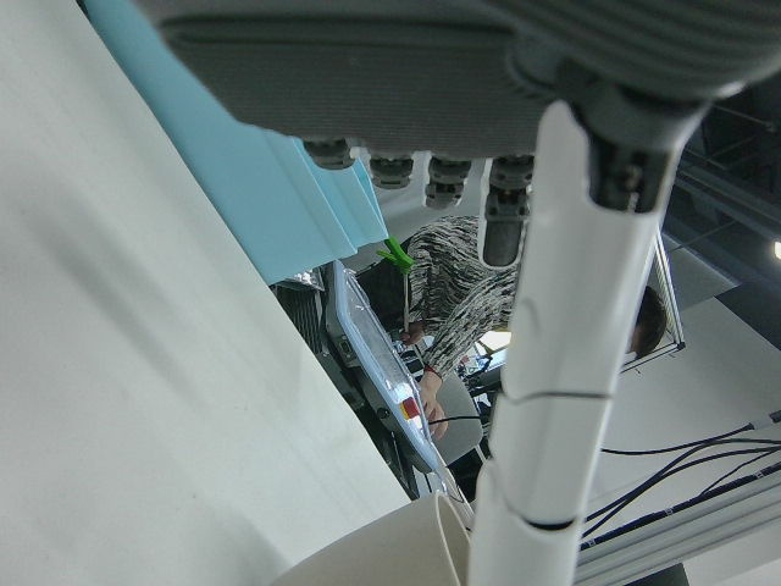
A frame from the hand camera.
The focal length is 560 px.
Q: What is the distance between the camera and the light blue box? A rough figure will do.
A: 49 centimetres.
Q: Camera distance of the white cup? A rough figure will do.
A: 24 centimetres.
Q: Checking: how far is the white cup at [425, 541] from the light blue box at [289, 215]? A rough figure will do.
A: 32 centimetres.
